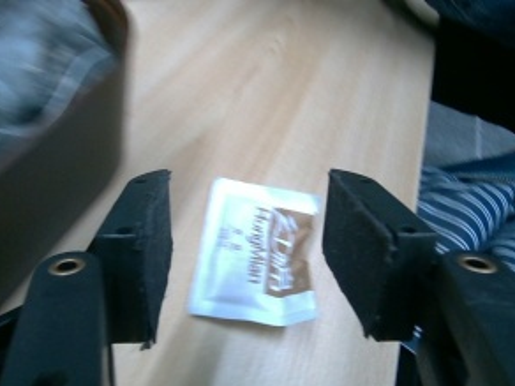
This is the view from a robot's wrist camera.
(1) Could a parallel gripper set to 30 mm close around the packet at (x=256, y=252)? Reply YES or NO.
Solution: NO
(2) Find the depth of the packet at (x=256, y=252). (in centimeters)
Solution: approx. 17.2 cm
